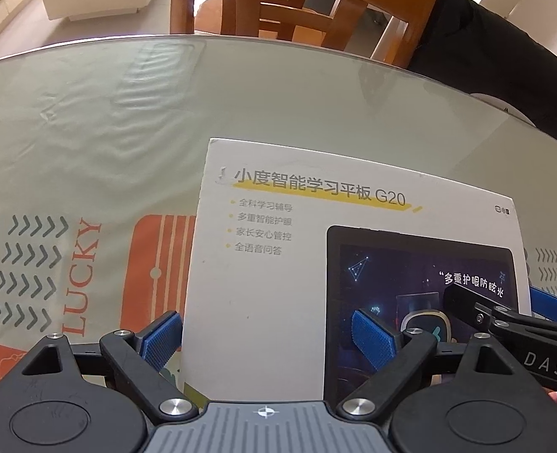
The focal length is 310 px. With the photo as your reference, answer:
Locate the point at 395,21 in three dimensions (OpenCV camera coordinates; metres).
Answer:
(0.199, -0.348, 0.419)

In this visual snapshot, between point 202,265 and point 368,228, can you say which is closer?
point 202,265

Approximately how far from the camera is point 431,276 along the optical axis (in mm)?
169

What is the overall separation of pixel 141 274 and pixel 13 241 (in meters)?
0.13

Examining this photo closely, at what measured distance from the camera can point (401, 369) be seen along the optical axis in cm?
7.4

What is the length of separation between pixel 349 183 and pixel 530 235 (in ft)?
1.00

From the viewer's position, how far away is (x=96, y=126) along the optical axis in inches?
9.60

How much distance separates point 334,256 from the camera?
0.16 meters

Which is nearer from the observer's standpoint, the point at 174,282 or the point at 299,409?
the point at 299,409

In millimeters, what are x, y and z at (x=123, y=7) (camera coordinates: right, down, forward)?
(-863, -1258, 1289)

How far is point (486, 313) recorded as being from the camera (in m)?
0.12

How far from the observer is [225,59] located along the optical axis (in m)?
0.30

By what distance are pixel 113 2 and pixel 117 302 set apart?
186.4cm

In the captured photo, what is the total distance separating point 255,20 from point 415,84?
0.27 metres

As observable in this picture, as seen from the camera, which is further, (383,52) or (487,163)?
(383,52)

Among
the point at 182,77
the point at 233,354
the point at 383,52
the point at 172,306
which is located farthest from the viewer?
the point at 383,52

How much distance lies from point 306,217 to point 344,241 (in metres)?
0.02

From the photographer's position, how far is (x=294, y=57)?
32.0cm

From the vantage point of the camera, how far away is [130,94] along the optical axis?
0.863 feet

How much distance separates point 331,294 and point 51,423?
5.30 inches

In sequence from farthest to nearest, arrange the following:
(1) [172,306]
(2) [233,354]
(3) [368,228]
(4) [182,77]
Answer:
1. (4) [182,77]
2. (1) [172,306]
3. (3) [368,228]
4. (2) [233,354]

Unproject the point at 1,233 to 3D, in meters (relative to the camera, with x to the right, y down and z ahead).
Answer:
(-0.238, 0.003, 0.190)

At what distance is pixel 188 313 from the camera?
0.13 meters
